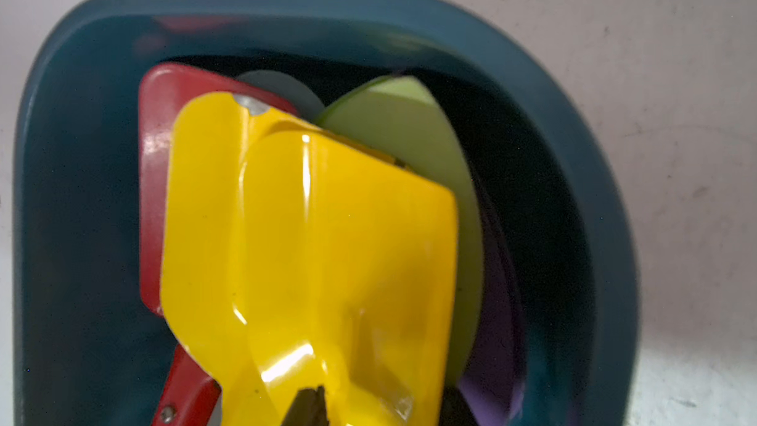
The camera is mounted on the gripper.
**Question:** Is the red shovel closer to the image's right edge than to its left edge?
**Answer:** no

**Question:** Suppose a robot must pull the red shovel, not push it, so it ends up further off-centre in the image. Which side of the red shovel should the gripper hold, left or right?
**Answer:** left

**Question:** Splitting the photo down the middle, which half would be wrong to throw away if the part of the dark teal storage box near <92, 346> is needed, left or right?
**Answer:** left

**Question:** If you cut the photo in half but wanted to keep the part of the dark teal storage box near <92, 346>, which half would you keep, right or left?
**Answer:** left

